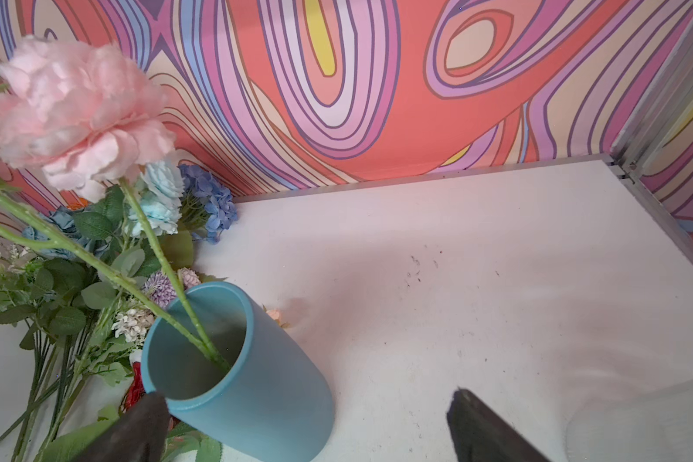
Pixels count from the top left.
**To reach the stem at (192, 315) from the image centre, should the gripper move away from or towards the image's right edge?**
Away from.

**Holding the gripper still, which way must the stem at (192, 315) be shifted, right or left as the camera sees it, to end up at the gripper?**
Right.

